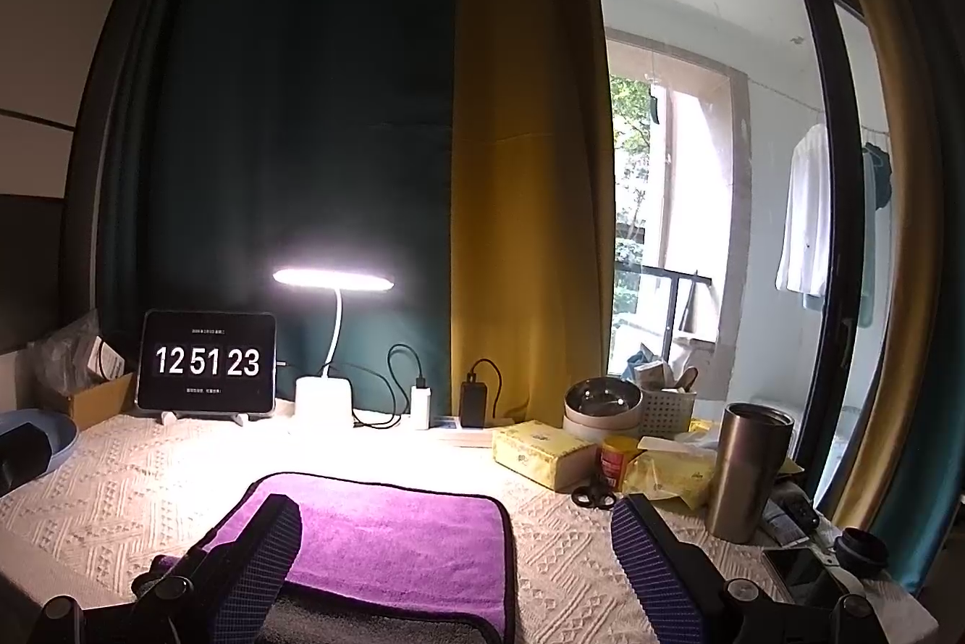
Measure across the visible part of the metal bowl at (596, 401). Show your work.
True size ≈ 11.7 cm
Edges: (565, 399), (640, 406)
Size in pixels = sqrt((640 - 565)^2 + (406 - 399)^2) = 75 px
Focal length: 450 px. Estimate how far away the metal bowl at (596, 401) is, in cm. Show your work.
Depth = focal length * true size / size in pixels = 450 * 11.7 / 75 = 70.2 cm
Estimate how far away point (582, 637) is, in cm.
30.2
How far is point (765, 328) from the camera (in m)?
2.087
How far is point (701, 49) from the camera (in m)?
1.720
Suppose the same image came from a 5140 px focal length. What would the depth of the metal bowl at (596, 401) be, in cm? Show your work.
Depth = focal length * true size / size in pixels = 5140 * 11.7 / 75 = 801.8 cm
